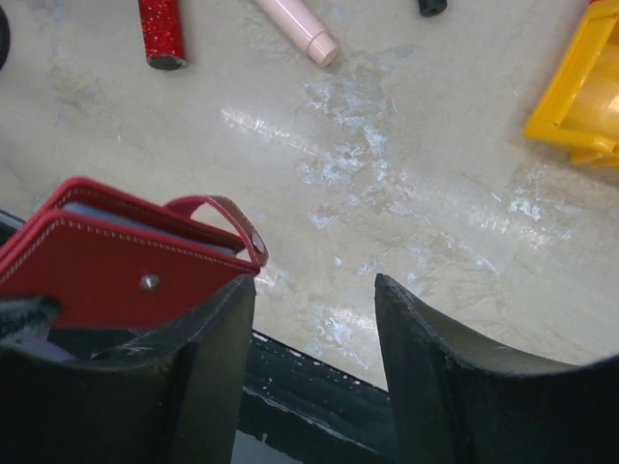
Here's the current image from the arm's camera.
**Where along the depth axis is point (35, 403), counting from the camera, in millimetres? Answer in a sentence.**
In camera coordinates, point (35, 403) has a depth of 40 millimetres.

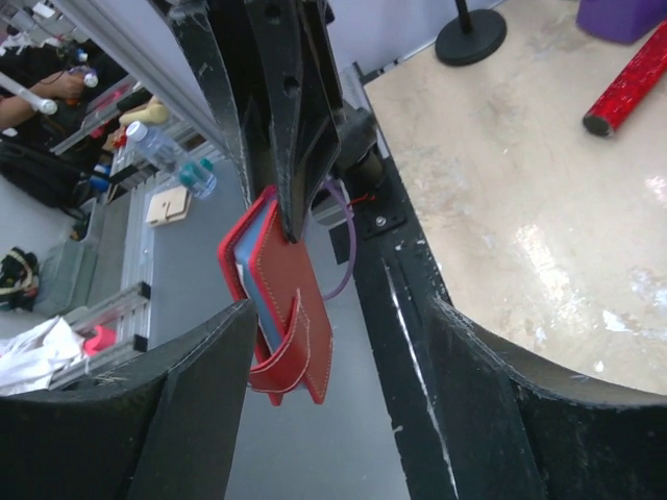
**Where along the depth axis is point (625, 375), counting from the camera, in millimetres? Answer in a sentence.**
In camera coordinates, point (625, 375) has a depth of 383 millimetres.

